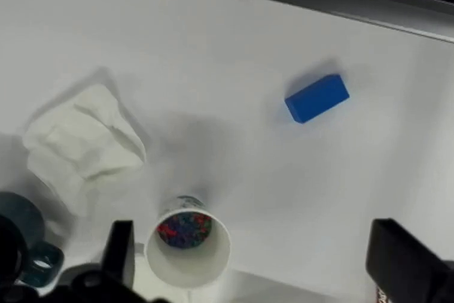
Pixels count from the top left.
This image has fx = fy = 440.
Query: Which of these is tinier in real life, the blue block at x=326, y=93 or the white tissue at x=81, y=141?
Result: the blue block
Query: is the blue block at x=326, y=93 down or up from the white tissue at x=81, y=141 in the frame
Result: up
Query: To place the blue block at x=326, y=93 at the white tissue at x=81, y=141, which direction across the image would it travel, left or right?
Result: left
